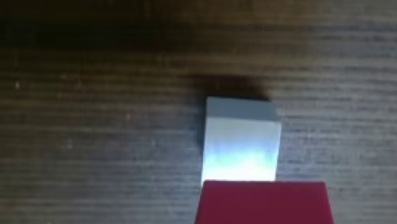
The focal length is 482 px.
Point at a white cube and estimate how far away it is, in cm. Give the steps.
Pixel: (240, 140)
Edges: (203, 138), (279, 138)
Apparent size = 279 - 203 = 76 px
Actual size: about 2.6 cm
Depth = focal length * actual size / apparent size = 482 * 2.6 / 76 = 16.5 cm
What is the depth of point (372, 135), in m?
0.20
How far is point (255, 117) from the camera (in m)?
0.17
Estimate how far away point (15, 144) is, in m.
0.18
